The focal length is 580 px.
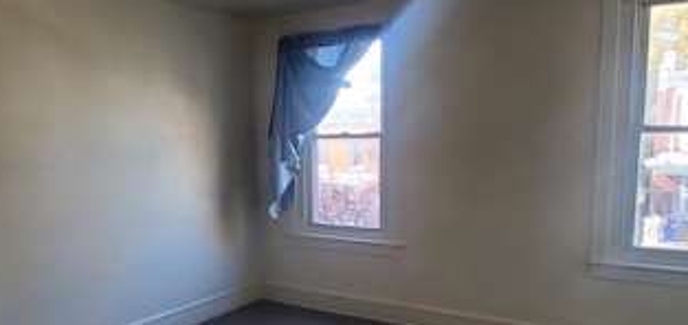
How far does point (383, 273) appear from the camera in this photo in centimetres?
400

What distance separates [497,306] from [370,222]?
1053 millimetres

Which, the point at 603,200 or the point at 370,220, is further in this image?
the point at 370,220

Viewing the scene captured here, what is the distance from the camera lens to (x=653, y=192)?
3160 mm

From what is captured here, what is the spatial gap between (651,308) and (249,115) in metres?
2.96

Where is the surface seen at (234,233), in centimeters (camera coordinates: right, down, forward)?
(-83, 55, 432)

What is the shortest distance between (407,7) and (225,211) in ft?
6.28

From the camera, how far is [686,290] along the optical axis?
305 centimetres

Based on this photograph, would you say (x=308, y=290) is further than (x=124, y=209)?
Yes

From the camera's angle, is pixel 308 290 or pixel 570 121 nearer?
pixel 570 121

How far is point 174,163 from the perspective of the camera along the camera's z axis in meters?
3.83

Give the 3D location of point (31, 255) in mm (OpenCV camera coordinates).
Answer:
(-1638, 495, 2977)

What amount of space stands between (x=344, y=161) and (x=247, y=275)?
119cm

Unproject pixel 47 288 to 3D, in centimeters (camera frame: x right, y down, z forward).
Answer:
(-160, 69, 305)

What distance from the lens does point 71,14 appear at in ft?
10.4

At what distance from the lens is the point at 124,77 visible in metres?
3.46

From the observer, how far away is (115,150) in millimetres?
3424

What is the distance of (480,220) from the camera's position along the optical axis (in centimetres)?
361

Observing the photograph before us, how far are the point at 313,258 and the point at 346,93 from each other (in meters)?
1.25

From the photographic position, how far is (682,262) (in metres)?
3.07

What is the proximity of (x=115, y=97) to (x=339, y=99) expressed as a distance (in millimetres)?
1514
